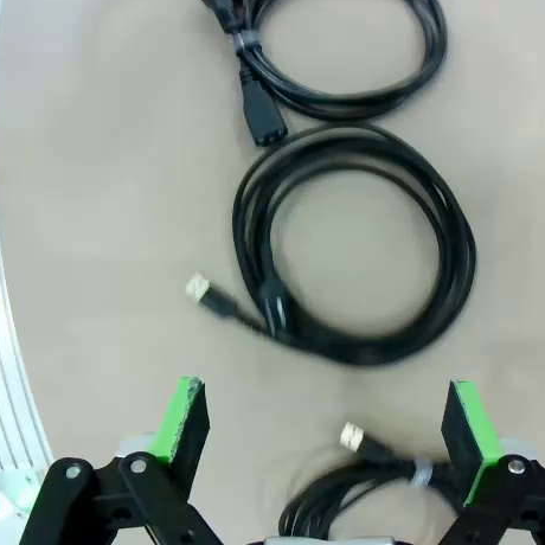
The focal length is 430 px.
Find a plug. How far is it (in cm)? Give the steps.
Pixel: (265, 123)
Endpoints: (242, 109), (272, 97)
Size in the image = sqrt((272 - 242)^2 + (109 - 97)^2) = 32 px
Physical size: about 2.1 cm
Depth = focal length * physical size / size in the image = 430 * 2.1 / 32 = 28.2 cm
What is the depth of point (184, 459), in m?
0.103
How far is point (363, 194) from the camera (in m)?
0.275
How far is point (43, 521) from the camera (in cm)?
6.5
